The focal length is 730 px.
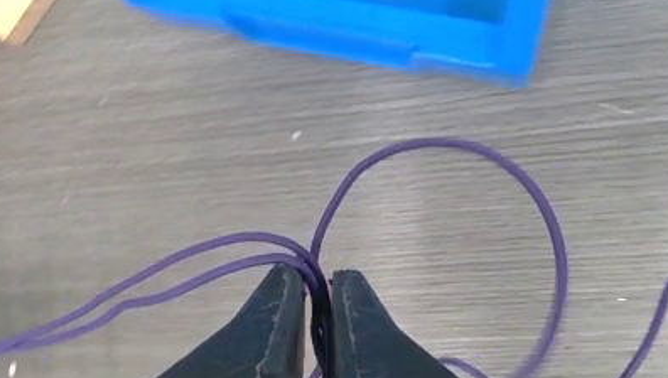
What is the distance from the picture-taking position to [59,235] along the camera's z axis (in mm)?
338

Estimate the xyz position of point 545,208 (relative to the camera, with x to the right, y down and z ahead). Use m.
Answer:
(0.085, 0.008, 0.293)

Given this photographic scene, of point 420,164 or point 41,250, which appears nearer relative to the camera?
point 420,164

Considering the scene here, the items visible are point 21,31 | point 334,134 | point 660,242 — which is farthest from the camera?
point 21,31

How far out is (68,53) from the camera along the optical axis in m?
0.341

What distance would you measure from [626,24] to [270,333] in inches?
9.48

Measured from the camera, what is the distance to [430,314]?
0.301 metres

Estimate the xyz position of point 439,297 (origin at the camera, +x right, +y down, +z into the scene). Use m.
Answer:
(0.043, 0.045, 0.301)

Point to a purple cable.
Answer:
(437, 145)

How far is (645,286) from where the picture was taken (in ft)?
0.934

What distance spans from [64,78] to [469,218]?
0.197 m

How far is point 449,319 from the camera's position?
29.9 cm

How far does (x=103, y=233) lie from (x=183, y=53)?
0.295 feet

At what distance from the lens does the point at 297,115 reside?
31.7cm

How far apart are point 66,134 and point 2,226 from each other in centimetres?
5.5

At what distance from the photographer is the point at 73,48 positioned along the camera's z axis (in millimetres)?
340

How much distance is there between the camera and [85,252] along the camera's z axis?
33.5 cm

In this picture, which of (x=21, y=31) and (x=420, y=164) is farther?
(x=21, y=31)
